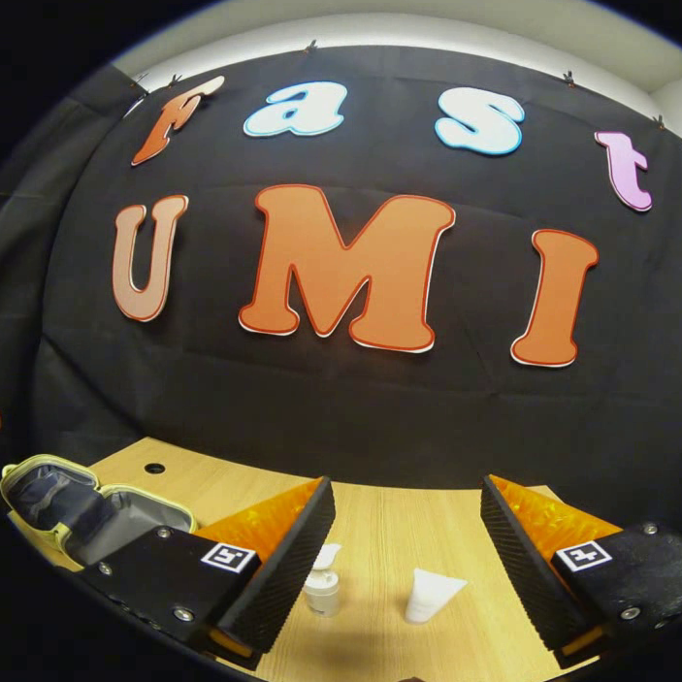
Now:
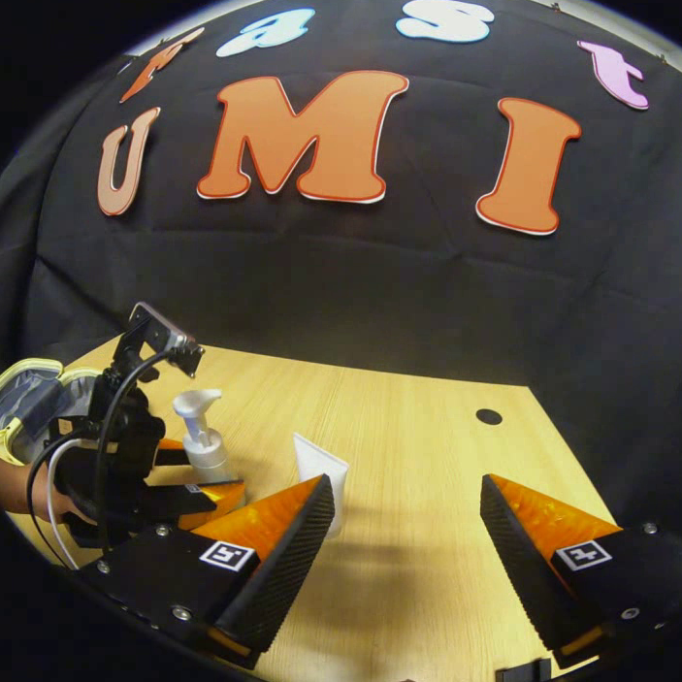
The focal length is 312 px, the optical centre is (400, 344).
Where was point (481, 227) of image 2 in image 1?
[514, 367]
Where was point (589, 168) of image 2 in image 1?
[602, 290]
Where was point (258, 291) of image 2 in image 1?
[303, 423]
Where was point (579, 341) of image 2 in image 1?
[593, 445]
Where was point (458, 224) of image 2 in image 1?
[494, 365]
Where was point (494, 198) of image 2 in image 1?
[526, 340]
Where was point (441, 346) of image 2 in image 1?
[477, 467]
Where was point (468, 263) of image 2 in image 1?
[502, 397]
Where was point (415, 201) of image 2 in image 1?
[458, 346]
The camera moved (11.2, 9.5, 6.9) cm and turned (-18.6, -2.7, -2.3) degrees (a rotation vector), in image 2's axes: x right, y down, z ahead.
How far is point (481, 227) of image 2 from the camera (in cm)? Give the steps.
In image 1: (514, 367)
Lens distortion: too large to triangulate
Estimated depth ≈ 47.8 cm
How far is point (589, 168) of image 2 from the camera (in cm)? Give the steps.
In image 1: (602, 290)
Lens distortion: too large to triangulate
Estimated depth ≈ 39.2 cm
